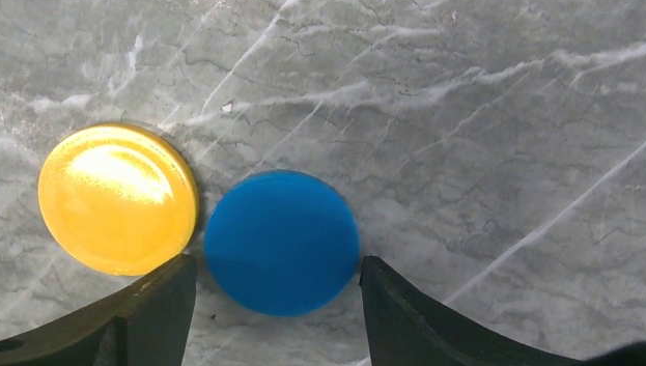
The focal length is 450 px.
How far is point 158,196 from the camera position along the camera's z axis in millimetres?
137

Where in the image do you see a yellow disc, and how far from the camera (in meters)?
(117,197), 0.136 meters

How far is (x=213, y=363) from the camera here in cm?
16.1

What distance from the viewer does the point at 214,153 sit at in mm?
139

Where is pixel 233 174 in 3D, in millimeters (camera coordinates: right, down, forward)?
(-28, -3, 141)

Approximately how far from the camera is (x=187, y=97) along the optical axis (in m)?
0.134

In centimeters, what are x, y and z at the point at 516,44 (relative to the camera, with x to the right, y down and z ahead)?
(5.5, -4.0, 13.5)

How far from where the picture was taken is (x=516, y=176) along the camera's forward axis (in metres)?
0.147

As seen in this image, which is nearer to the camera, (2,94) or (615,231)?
(2,94)

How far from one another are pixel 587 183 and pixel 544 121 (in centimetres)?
2.6

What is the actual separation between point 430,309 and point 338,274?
0.054 metres

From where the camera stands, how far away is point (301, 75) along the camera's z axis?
0.440 feet

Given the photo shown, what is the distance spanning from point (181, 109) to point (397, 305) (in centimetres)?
8.5

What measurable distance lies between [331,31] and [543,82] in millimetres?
65

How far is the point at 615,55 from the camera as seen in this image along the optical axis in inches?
5.42

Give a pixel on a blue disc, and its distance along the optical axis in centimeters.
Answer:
(281,242), 14.3 centimeters

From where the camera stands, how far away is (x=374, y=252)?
0.497 ft

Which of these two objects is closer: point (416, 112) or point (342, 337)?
point (416, 112)
